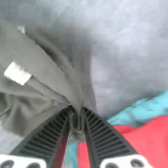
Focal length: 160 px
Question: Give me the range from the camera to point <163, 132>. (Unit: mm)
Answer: Roughly 210mm

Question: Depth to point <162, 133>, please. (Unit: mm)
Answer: Roughly 210mm

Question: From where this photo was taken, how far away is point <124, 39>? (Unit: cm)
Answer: Roughly 22.0cm

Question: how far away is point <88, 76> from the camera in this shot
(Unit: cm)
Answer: Roughly 22.5cm

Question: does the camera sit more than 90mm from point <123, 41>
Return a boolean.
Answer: True

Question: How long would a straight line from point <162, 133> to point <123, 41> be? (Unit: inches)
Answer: Roughly 5.4in

